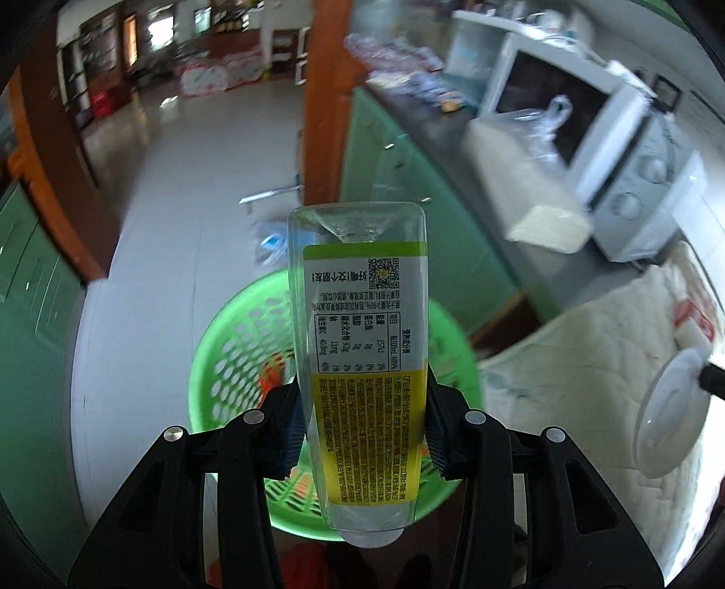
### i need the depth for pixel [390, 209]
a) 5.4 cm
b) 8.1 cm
b

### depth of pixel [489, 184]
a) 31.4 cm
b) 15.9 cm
a

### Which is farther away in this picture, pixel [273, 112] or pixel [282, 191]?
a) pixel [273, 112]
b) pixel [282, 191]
a

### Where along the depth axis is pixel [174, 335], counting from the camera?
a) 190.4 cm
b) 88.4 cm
b

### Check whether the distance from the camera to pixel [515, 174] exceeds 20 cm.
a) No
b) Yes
b

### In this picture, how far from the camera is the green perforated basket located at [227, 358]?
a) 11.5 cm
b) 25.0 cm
b

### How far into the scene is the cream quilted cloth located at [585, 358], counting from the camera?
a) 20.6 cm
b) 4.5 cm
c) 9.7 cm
a

